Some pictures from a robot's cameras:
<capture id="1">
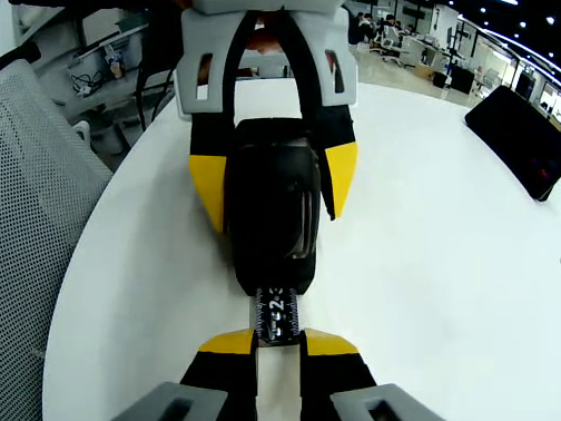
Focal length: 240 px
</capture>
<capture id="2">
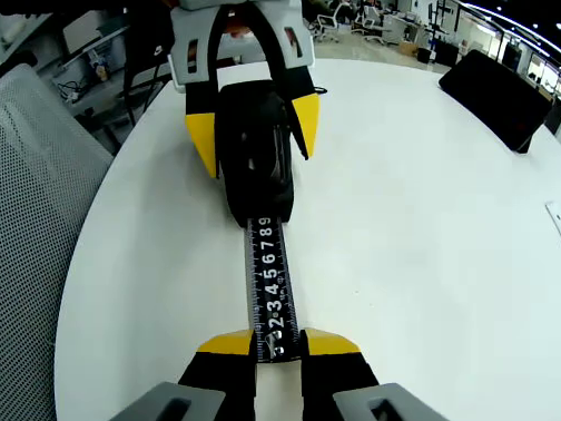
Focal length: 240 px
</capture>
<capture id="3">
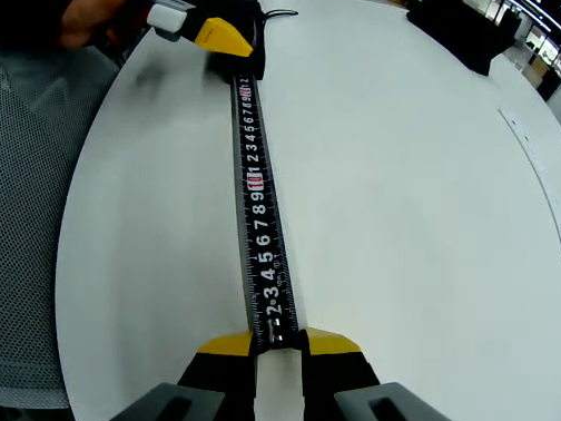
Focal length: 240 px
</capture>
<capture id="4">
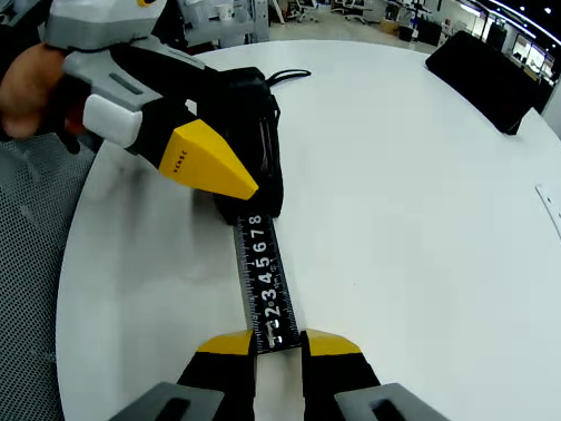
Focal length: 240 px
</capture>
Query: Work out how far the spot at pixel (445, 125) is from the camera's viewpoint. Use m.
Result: Approx. 0.236 metres
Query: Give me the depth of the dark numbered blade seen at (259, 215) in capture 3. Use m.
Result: Approx. 0.140 metres
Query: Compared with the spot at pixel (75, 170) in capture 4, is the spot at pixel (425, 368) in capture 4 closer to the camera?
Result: Yes
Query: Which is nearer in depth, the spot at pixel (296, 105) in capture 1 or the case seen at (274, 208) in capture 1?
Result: The case seen at (274, 208) in capture 1
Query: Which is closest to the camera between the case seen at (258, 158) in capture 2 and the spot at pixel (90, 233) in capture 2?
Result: The case seen at (258, 158) in capture 2
